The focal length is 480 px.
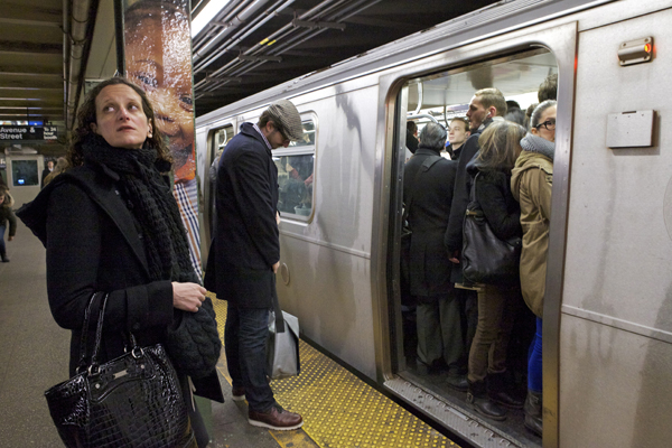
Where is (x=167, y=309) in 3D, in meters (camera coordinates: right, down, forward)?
(-0.49, 0.25, 1.40)

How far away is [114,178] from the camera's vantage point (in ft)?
4.59

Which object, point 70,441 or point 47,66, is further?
point 47,66

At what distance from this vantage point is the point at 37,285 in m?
6.62

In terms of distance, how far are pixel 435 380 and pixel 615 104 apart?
6.96 ft

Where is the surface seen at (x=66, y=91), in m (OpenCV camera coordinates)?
(-5.69, -2.80, 10.14)

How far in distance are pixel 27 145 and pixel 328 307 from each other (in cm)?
2504

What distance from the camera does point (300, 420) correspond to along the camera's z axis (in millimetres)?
2615

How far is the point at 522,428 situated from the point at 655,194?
154cm

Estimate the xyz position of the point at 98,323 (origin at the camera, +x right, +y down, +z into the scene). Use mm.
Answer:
(-641, 267, 1294)

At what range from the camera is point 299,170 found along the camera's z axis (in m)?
4.06

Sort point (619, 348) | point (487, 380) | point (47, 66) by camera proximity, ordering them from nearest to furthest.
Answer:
1. point (619, 348)
2. point (487, 380)
3. point (47, 66)

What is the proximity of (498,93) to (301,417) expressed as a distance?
2382 millimetres

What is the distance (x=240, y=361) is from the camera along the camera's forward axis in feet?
8.77

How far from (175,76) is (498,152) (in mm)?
1803

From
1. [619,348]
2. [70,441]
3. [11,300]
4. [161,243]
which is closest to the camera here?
[70,441]

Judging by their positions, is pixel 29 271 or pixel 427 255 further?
pixel 29 271

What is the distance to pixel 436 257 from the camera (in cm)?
313

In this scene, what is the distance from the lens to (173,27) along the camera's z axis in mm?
2609

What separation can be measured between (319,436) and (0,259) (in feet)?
27.9

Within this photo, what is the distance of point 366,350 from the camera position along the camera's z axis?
124 inches

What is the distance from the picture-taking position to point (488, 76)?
16.5ft
